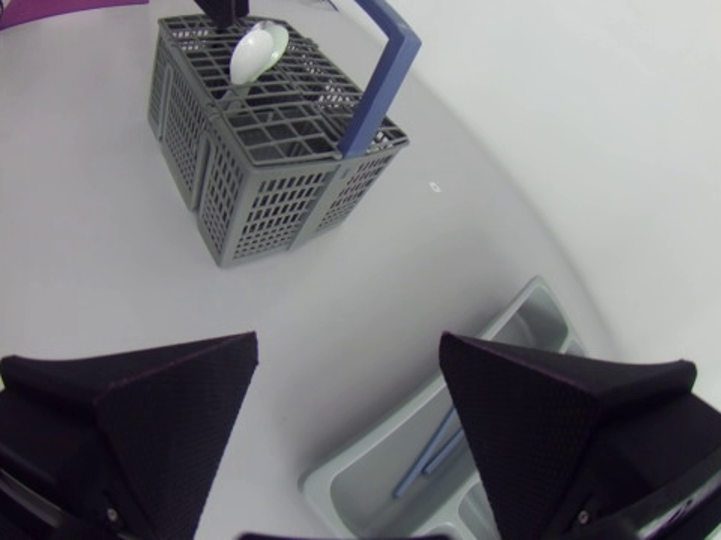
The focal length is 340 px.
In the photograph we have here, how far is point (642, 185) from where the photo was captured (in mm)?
453

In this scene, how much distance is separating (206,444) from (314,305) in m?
0.215

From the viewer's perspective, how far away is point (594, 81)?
45.1 centimetres

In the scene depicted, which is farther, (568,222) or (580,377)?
(568,222)

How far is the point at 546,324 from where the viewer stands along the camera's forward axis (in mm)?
385

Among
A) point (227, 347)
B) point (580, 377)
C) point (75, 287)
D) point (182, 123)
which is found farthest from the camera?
point (182, 123)

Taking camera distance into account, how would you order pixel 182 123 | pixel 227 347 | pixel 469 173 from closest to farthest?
pixel 227 347 < pixel 182 123 < pixel 469 173

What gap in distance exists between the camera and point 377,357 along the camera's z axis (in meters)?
0.290

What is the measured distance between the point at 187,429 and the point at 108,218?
25.0cm

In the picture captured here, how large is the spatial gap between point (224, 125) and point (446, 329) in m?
0.282

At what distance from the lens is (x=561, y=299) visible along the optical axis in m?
0.507

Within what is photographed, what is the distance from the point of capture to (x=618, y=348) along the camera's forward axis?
1.835 ft

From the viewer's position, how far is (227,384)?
0.087m

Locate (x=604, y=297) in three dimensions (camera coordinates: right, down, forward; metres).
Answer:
(0.502, 0.064, 0.572)

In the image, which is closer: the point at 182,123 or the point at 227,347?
the point at 227,347

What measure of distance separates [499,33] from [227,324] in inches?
28.50

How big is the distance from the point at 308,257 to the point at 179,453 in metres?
0.256

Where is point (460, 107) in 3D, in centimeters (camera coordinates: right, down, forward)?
(22.5, -36.0, 67.7)

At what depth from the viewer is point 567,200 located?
579mm

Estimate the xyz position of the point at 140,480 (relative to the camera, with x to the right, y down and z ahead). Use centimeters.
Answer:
(-3.9, 3.9, 4.3)

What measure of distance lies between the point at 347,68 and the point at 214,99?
47.7cm

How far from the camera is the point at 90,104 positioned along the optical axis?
261 mm

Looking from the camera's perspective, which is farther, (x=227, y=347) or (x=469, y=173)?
(x=469, y=173)
